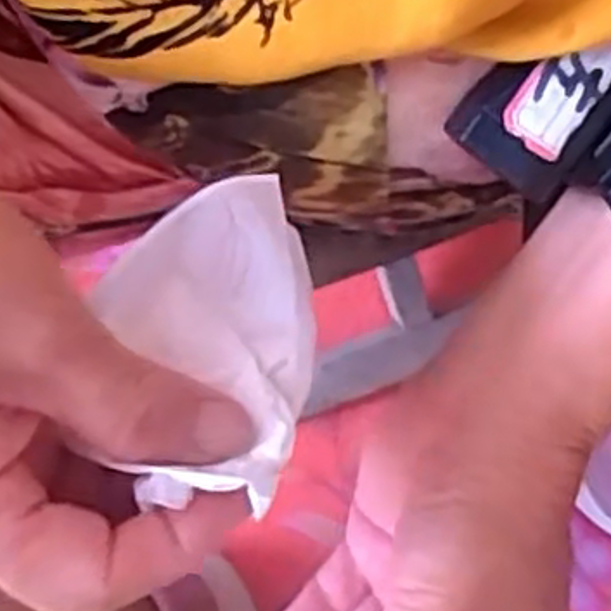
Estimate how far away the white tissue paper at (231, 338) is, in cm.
29.5
